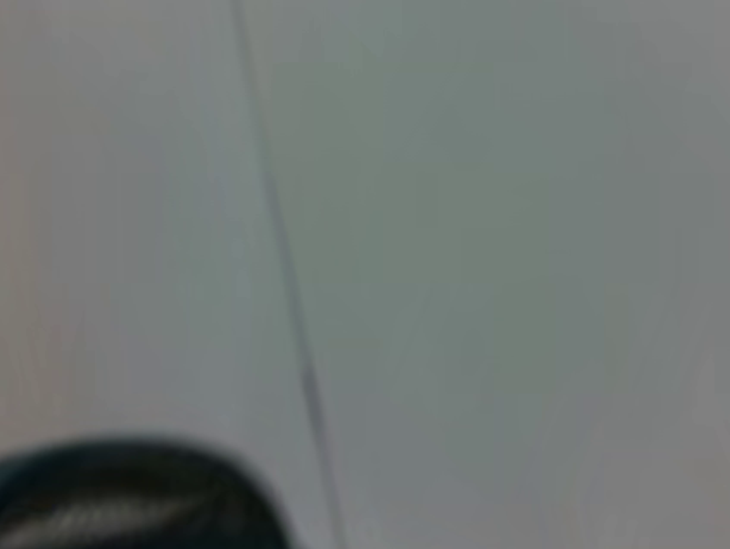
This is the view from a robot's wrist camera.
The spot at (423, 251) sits 514 mm from the camera.
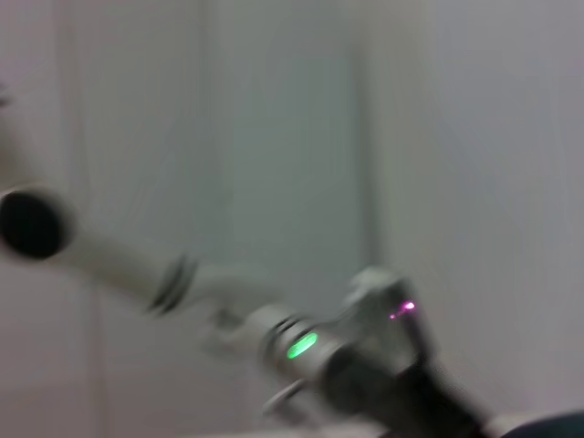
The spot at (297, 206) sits 1059 mm from the camera.
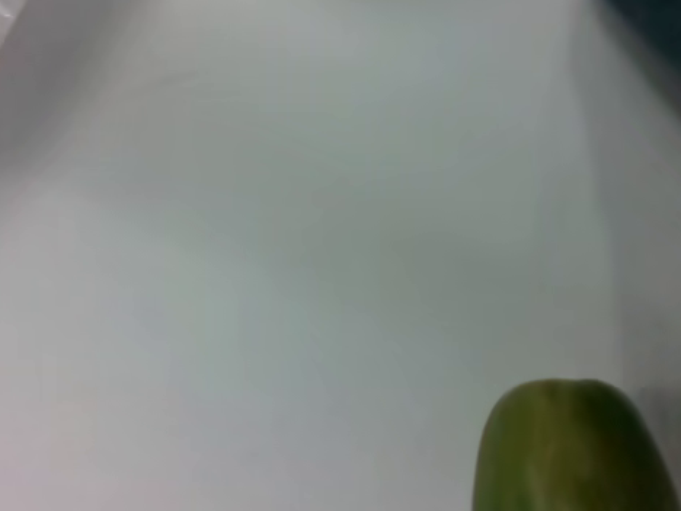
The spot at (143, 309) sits 233 mm from the camera.
